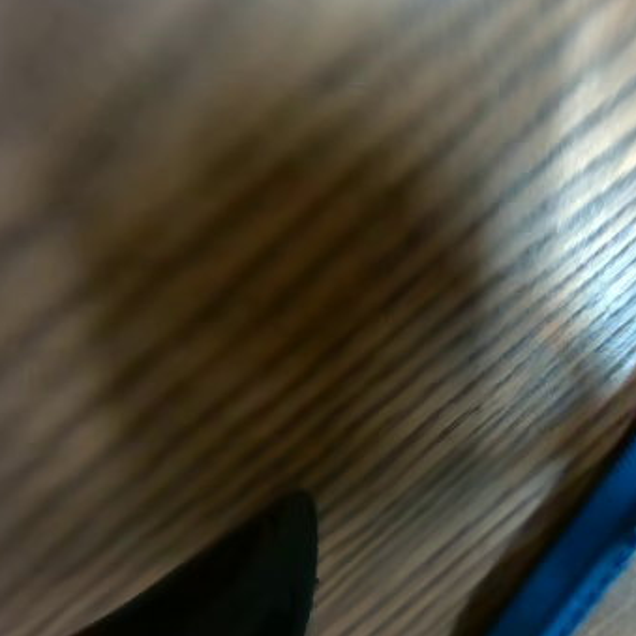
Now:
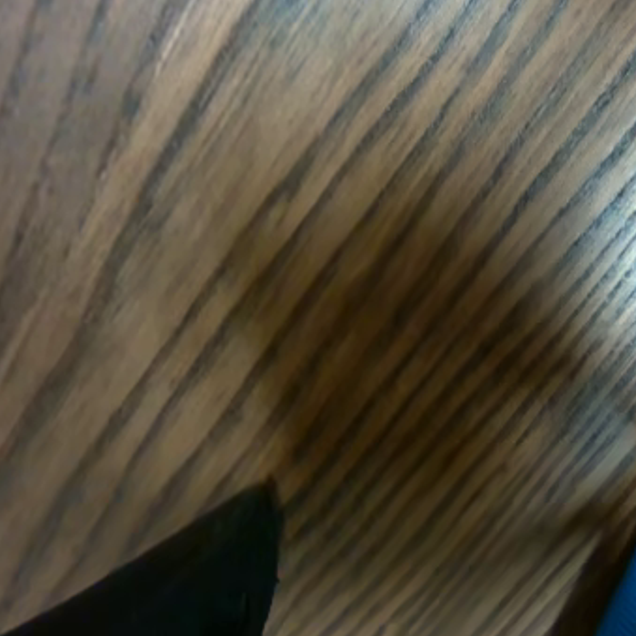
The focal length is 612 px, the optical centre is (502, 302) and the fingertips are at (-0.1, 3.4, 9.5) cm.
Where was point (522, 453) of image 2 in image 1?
[501, 396]
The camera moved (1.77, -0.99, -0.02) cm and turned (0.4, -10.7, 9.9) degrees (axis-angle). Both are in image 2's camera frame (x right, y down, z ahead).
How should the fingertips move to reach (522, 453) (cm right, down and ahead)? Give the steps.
Same point in image 1: (501, 396)
Lens distortion: small
With the camera's turn undone = (501, 396) rotated by (-0.4, 10.7, -9.9) degrees = (633, 391)
Shift in x = 633 - 522 = 111 px
Pixels from centre = 633 - 502 = 131 px
Depth = (focal length * move right - pixels from centre * move ahead) / shift = (612 * 1.77 - 131 * (-0.02)) / 111 = (1083.24 - (-2.62)) / 111 = 1085.86 / 111 = 9.8 cm
Right of the camera = (x - centre x) * depth / focal length = (522 - 502) * 9.8 / 612 = 0.3 cm
Down from the camera = (y - centre y) * depth / focal length = (453 - 302) * 9.8 / 612 = 2.4 cm
From the fingertips = (right, down, depth) - fingertips = (0.3, 2.4, 9.8) - (-0.1, 3.4, 9.5) = (0.4, -1.0, 0.3) cm
Is that point where the fingertips would close? maybe
